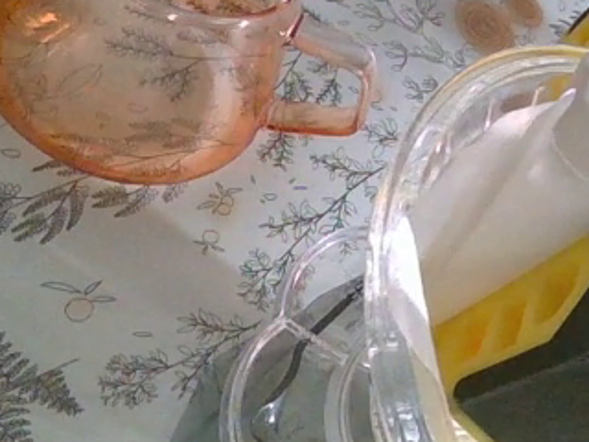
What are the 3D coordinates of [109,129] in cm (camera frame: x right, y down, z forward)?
(-6.3, -3.1, 26.1)

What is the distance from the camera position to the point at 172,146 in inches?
10.52

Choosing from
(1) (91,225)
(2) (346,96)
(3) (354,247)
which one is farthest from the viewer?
(2) (346,96)

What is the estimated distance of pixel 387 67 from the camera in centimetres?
34.2

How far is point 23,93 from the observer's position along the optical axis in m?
0.256

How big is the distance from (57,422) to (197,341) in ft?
0.163

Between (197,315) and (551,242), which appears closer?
(551,242)

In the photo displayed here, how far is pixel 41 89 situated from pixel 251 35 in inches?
3.26

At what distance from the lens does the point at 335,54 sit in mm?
233

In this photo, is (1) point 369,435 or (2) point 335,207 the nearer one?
(1) point 369,435

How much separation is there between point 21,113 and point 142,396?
0.336 ft

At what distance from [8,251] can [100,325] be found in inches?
1.45

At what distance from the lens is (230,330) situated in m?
0.262

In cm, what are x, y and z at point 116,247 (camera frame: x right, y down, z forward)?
(-6.0, 0.9, 25.9)

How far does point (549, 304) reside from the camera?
0.350 feet

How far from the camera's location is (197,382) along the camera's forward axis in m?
0.251

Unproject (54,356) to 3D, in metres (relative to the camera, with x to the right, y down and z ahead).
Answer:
(-0.073, 0.042, 0.238)

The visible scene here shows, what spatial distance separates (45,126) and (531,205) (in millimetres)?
188

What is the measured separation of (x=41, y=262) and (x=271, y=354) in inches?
3.14

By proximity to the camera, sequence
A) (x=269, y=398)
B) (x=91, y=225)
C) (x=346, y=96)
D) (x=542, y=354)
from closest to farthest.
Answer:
(x=542, y=354)
(x=269, y=398)
(x=91, y=225)
(x=346, y=96)

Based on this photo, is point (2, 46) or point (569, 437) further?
point (2, 46)

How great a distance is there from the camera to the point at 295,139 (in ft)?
1.000

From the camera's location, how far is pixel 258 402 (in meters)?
0.236
